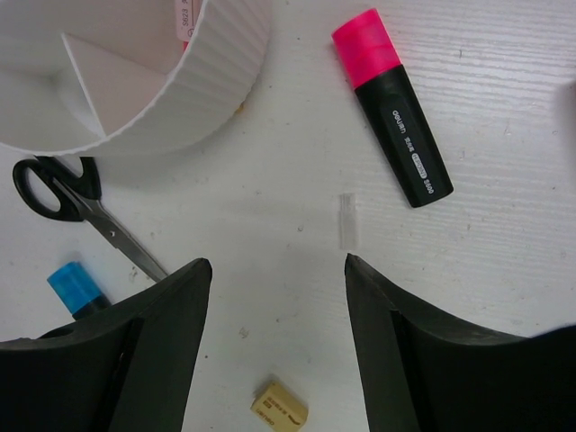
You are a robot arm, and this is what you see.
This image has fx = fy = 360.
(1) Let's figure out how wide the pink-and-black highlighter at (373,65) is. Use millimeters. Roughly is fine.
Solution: 27 mm.
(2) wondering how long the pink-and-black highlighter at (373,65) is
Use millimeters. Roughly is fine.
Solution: 104 mm.
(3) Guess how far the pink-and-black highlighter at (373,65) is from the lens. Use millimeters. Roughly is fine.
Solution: 182 mm.
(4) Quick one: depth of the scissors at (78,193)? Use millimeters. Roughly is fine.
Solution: 245 mm.
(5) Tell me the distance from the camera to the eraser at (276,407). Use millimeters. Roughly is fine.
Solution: 232 mm.
